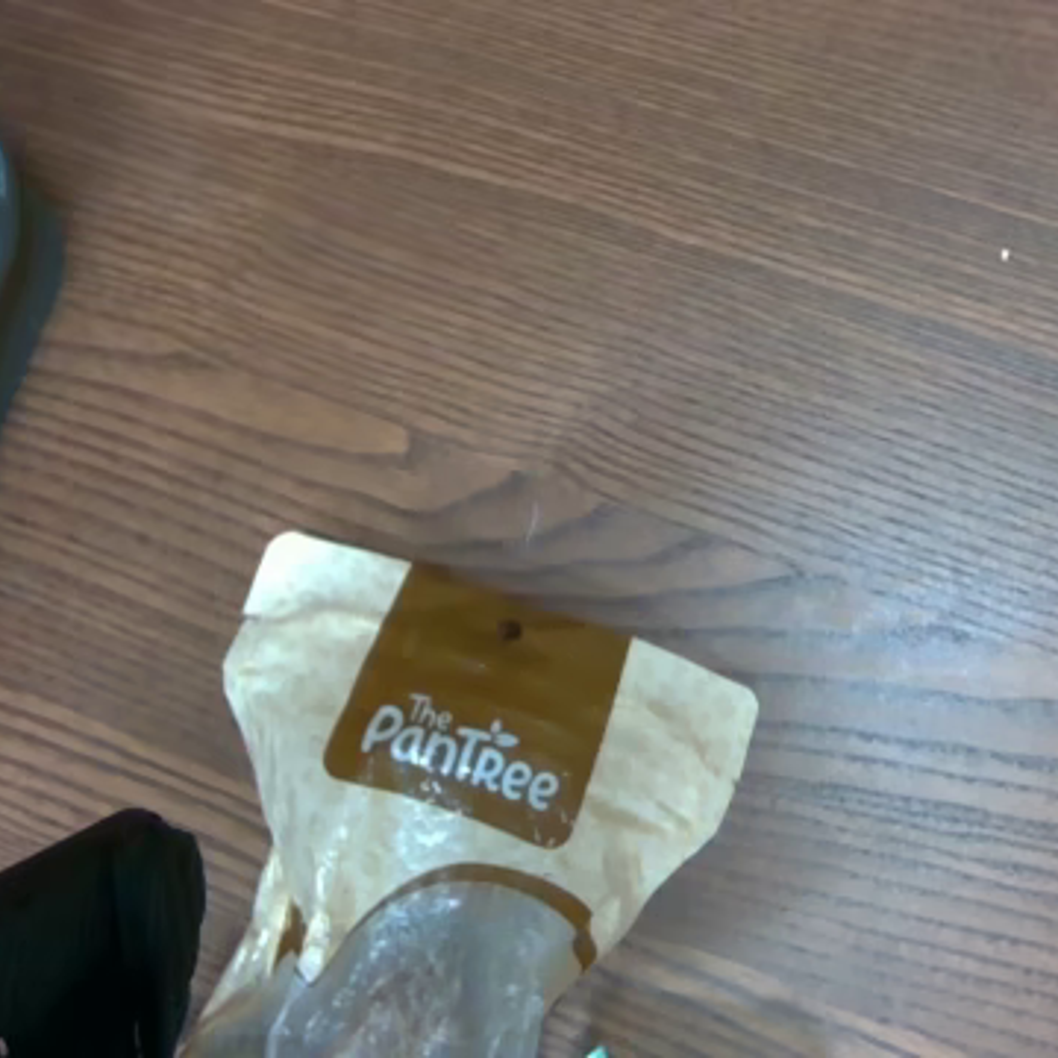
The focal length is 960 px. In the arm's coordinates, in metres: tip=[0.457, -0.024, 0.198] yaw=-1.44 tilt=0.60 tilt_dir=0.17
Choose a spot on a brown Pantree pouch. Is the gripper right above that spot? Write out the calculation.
Brown Pantree pouch: at (498, 750)
Going straight down, the gripper lands at: (653, 742)
Gap right in the image ≈ -0.041 m
Gap up in the image ≈ -0.001 m
Image right, in the arm's axes = (cos(yaw), sin(yaw)) = (cos(-1.44), sin(-1.44)) = (0.130, -0.991)
Image up, in the arm's axes = (-sin(yaw), cos(yaw)) = (0.991, 0.130)
Move = gap right · image right + gap up · image up = -0.041 · (0.130, -0.991) + (-0.001) · (0.991, 0.130) = (-0.006, 0.041) m
Goal = tip + move = (0.457, -0.024) + (-0.006, 0.041) = (0.451, 0.017) m
Distance to move = √((-0.006)² + 0.041²) = 0.041 m
Lined up (within 0.02 m)? 0.041 ≥ 0.02, so no
